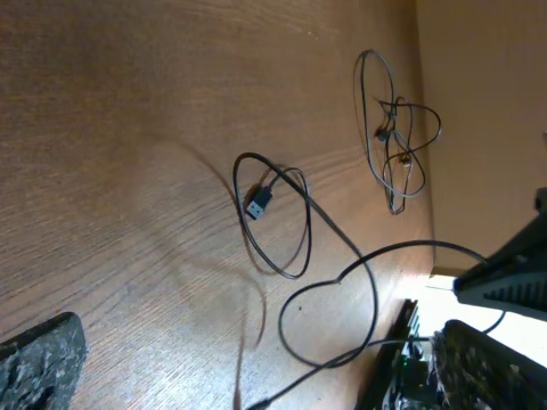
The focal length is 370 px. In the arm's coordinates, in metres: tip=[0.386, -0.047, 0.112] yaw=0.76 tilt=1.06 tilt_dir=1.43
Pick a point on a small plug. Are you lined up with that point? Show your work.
Small plug: pixel (261, 197)
Going straight down, the gripper lands at: (39, 294)
Error right in the picture ~ 0.172 m
Error up in the picture ~ 0.065 m
Picture right, in the arm's axes = (cos(yaw), sin(yaw)) = (cos(0.76), sin(0.76)) = (0.725, 0.689)
Picture up, in the arm's axes = (-sin(yaw), cos(yaw)) = (-0.689, 0.725)
Move = error right * picture right + error up * picture up = 0.172 * (0.725, 0.689) + 0.065 * (-0.689, 0.725) = (0.080, 0.166) m
New position = tip + move = (0.386, -0.047) + (0.080, 0.166) = (0.466, 0.119) m
Distance to move = sqrt(0.080**2 + 0.166**2) = 0.184 m
Lined up (within 0.02 m)? 0.184 >= 0.02, so no
